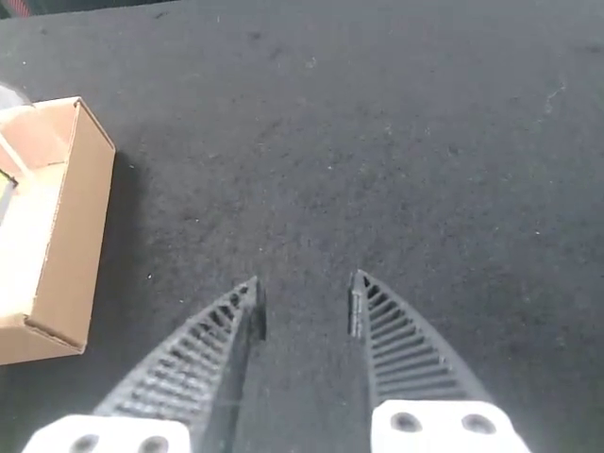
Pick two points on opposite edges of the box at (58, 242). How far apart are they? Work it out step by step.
True size ≈ 14.9 cm
Edges: (58, 99), (58, 356)
Size in pixels = 356 - 99 = 257 px
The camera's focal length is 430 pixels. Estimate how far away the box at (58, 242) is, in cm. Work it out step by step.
Depth = focal length × true size / size in pixels = 430 × 14.9 / 257 = 24.9 cm
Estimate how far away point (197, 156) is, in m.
0.29
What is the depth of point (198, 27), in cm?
36.1
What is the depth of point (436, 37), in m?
0.32
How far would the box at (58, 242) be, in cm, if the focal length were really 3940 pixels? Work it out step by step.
Depth = focal length × true size / size in pixels = 3940 × 14.9 / 257 = 228.4 cm
